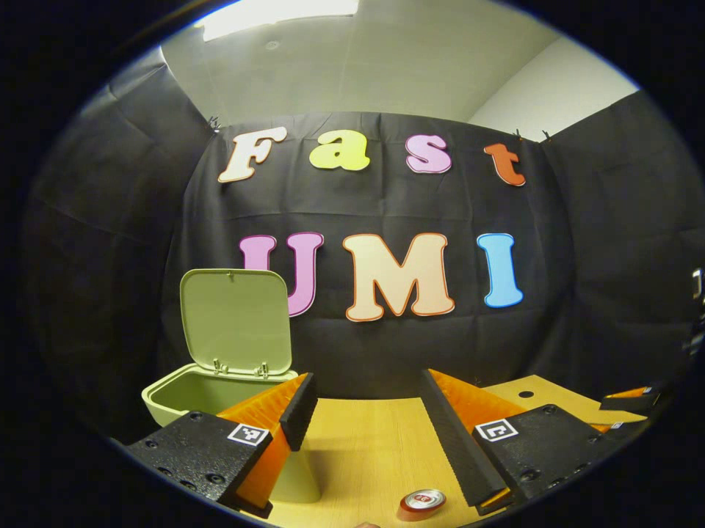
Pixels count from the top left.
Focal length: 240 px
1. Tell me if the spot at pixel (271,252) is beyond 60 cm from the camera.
yep
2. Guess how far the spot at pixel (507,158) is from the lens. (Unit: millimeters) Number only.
747
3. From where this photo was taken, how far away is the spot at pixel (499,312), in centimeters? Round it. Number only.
66
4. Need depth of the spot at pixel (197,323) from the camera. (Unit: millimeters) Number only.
319
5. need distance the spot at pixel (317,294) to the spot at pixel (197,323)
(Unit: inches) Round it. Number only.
17
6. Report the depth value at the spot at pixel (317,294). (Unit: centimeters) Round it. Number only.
72
